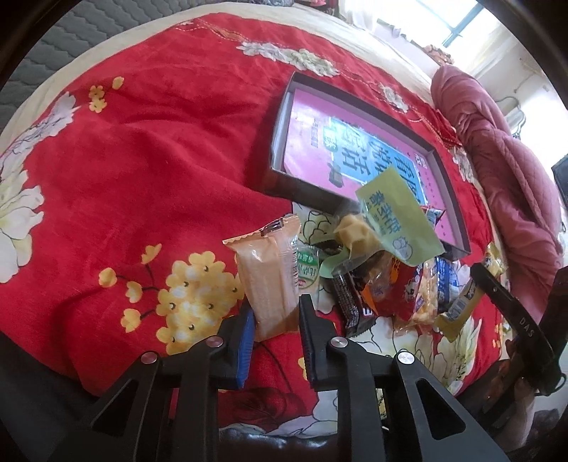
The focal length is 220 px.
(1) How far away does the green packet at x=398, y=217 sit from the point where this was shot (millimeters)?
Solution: 149
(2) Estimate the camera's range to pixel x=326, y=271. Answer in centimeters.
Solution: 16.4
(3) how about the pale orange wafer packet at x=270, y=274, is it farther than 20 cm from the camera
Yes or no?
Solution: no
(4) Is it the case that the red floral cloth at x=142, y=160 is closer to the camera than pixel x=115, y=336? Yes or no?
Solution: no
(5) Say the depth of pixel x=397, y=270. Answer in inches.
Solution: 6.7
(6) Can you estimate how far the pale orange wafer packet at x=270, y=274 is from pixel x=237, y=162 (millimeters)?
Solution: 131
